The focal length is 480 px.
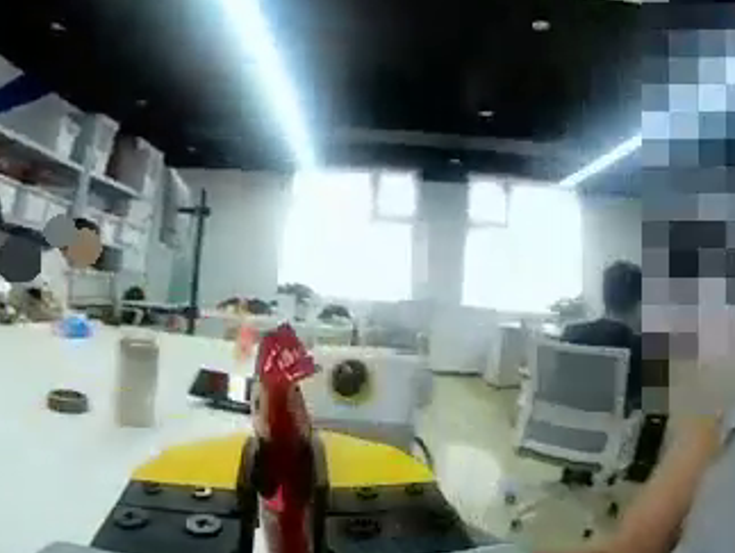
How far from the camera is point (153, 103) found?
3966mm

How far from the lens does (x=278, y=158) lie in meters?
5.474

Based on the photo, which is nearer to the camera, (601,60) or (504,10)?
(504,10)

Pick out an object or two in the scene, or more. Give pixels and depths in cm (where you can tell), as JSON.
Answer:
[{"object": "grey cup", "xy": [135, 381], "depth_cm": 72.0}, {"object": "narrow red coffee pouch", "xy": [285, 494], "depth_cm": 9.8}, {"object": "small dark ring", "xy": [69, 399]}]

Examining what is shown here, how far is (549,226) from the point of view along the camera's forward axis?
5394 millimetres

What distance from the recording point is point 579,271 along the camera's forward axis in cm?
532.2

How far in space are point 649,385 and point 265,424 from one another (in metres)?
2.230

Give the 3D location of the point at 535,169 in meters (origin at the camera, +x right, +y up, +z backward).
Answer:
(2.021, 1.200, -5.369)

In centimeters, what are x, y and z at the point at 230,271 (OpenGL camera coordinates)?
(-155.1, 3.7, -535.1)

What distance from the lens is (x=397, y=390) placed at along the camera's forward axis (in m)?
0.265

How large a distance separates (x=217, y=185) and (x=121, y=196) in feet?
4.406

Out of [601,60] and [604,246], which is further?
[604,246]

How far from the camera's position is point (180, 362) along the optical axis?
1.374 meters

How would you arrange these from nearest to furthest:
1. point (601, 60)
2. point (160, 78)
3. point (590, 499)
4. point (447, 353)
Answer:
1. point (590, 499)
2. point (601, 60)
3. point (160, 78)
4. point (447, 353)

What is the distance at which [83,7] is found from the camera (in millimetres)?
2355

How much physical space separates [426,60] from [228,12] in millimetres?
1422

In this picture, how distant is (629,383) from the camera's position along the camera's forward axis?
1.850 meters

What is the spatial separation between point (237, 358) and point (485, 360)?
4.163 m
